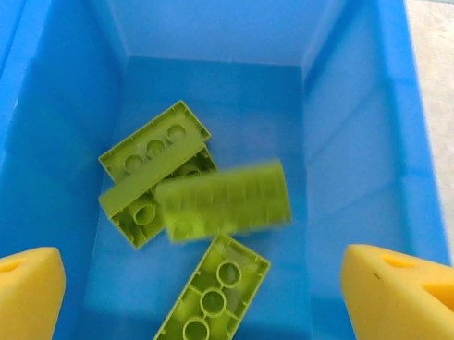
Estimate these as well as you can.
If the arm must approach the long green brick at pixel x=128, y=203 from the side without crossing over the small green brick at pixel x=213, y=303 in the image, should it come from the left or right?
Left.
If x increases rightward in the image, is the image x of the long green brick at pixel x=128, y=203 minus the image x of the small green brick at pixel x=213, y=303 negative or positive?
Negative.
